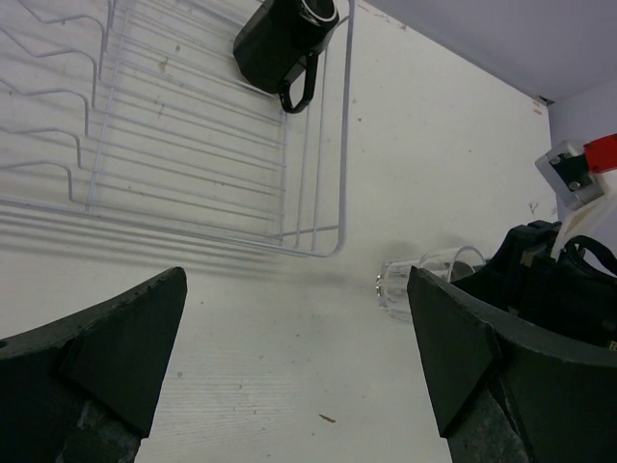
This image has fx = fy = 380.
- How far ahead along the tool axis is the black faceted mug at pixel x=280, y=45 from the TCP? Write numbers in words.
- Three hundred twenty-five millimetres
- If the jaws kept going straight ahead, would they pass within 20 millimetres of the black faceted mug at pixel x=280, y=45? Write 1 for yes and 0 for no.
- 0
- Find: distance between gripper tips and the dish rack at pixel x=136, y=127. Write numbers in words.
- Three hundred twenty millimetres
